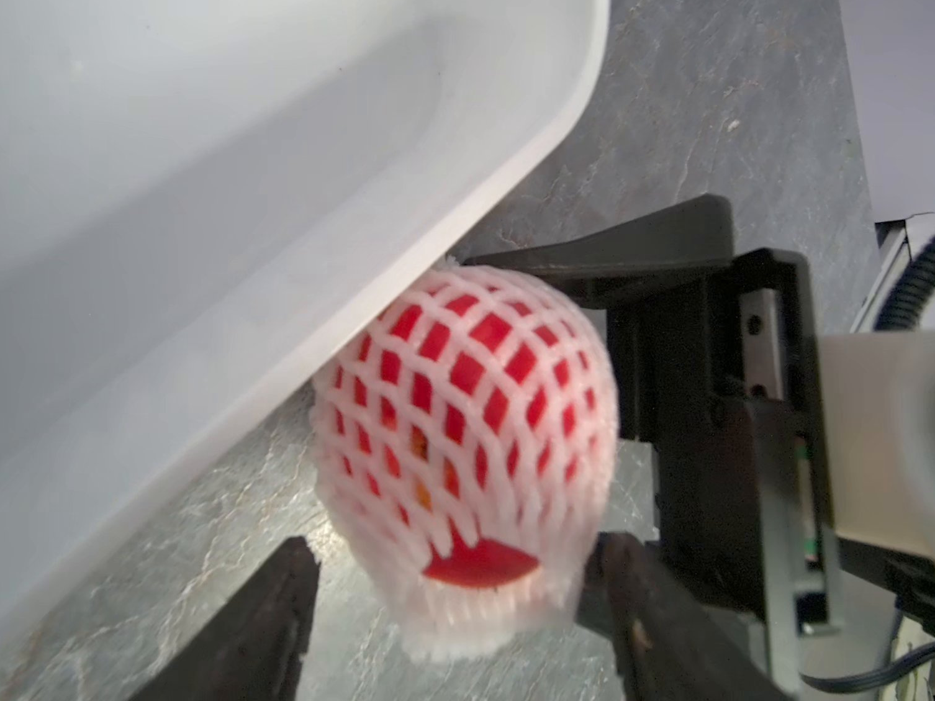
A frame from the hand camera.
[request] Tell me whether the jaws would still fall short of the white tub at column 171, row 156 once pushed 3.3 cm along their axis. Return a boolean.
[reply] True
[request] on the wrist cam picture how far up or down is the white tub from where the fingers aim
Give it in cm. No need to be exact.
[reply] Move 7 cm up.
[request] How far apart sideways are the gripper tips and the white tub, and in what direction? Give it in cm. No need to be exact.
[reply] 8 cm to the left to line up with the white tub.
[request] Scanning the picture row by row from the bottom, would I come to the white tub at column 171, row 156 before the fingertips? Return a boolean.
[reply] False.
